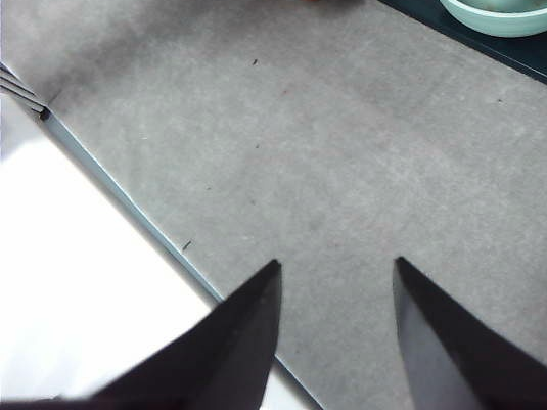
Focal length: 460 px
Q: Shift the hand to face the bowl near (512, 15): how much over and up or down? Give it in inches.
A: Right 4.0 in, up 2.2 in.
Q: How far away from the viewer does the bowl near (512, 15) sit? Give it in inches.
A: 10.5 in.
